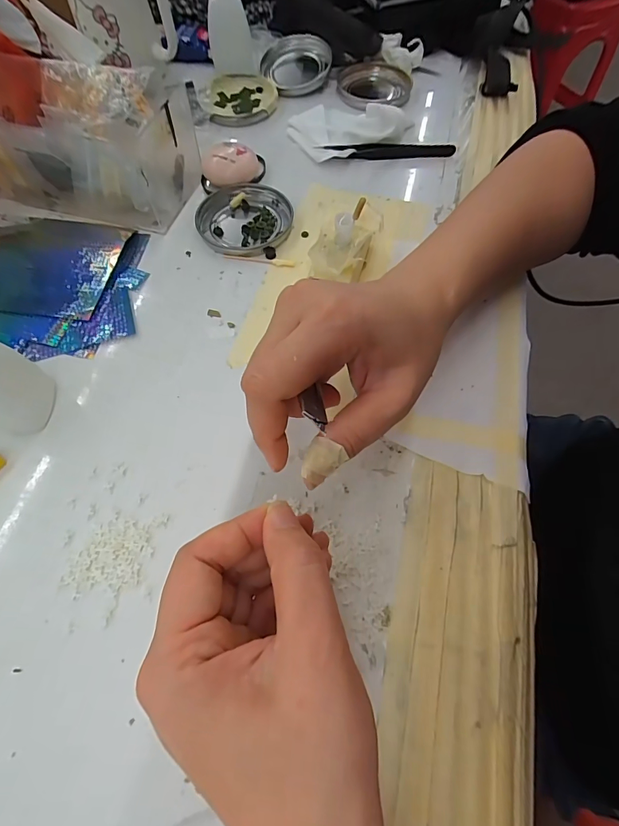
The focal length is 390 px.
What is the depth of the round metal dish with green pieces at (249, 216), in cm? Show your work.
Opposite edges: (194, 220), (293, 220)
Actual span ≈ 8.3 cm
Span in the image = 293 - 194 = 99 px
Depth = focal length · actual span / span in the image = 390 · 8.3 / 99 = 32.7 cm
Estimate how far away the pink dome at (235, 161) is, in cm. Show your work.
Opposite edges: (201, 166), (261, 166)
Actual span ≈ 5.3 cm
Span in the image = 261 - 201 = 60 px
Depth = focal length · actual span / span in the image = 390 · 5.3 / 60 = 34.5 cm
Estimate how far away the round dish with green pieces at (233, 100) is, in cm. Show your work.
Opposite edges: (198, 99), (278, 99)
Actual span ≈ 8.3 cm
Span in the image = 278 - 198 = 80 px
Depth = focal length · actual span / span in the image = 390 · 8.3 / 80 = 40.5 cm
